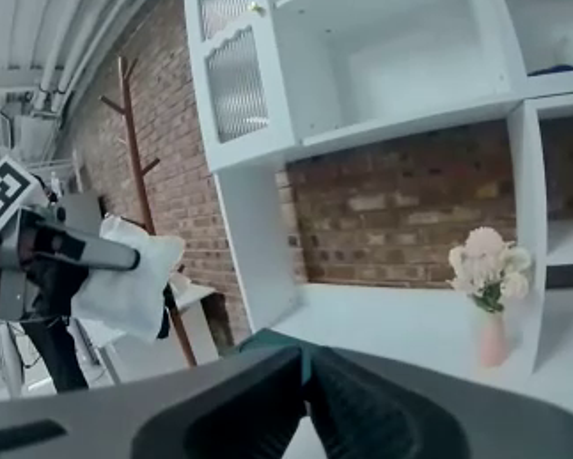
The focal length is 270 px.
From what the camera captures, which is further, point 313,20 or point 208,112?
point 208,112

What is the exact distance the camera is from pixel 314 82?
588 millimetres

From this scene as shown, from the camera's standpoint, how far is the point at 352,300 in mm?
810

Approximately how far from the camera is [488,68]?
0.411 metres

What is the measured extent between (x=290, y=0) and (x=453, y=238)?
2.354 feet

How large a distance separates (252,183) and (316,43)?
439 millimetres

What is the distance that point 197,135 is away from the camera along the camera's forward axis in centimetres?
120.3

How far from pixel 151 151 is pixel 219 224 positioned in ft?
2.301

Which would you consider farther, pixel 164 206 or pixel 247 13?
pixel 164 206

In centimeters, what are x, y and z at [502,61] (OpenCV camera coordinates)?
(33.5, -26.2, 29.9)

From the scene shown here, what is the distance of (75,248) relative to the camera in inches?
8.99

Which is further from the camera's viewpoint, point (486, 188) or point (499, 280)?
point (486, 188)

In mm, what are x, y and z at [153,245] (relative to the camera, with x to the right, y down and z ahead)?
(-145, 18, 279)

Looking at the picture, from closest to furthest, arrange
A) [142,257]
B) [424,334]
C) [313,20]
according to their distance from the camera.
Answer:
[142,257] < [313,20] < [424,334]

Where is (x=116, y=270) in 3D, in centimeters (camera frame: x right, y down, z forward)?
(-17.8, 4.4, 25.7)

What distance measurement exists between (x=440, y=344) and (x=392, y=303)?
0.191 meters

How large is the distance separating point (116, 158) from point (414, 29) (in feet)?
6.985

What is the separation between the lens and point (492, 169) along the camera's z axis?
56.3cm

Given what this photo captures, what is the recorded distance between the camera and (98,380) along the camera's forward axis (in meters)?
1.879

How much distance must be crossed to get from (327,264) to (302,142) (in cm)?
53.1

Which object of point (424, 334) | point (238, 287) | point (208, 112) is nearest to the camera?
point (424, 334)

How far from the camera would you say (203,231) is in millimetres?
1354

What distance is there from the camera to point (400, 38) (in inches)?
21.37
